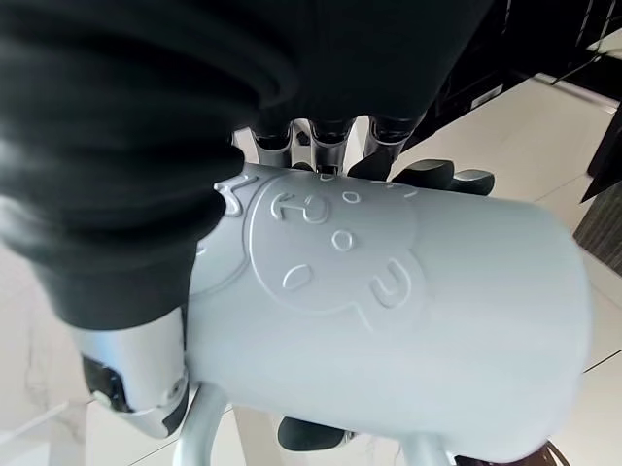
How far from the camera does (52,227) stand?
0.167 ft

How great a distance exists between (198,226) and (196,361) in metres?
0.045

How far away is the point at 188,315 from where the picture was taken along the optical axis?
0.086 metres

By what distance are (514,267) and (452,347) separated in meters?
0.026

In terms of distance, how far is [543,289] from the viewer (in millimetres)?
79

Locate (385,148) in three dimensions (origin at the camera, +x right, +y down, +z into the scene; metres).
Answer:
(0.038, -0.043, 0.130)

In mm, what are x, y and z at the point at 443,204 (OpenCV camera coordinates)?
(44, -13, 92)

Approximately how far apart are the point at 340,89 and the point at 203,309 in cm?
7.0

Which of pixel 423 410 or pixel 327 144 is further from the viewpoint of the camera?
pixel 327 144

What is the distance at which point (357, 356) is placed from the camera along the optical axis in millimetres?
86

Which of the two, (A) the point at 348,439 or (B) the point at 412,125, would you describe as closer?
(B) the point at 412,125

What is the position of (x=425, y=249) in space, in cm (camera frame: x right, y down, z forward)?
(3.6, 0.0, 8.6)

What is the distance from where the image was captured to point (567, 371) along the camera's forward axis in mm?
78

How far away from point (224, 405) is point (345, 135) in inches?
4.12

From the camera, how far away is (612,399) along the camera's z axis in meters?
0.900

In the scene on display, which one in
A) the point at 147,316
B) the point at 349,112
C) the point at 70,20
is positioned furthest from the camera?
the point at 349,112

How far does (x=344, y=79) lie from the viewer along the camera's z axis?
74 millimetres

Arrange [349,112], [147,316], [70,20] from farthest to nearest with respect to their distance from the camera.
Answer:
1. [349,112]
2. [147,316]
3. [70,20]

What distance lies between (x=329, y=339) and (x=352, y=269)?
0.021m

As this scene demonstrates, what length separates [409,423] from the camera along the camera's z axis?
0.289 ft

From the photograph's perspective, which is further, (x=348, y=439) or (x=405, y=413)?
(x=348, y=439)

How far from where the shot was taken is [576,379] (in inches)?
3.12

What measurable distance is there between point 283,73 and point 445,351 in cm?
7.9
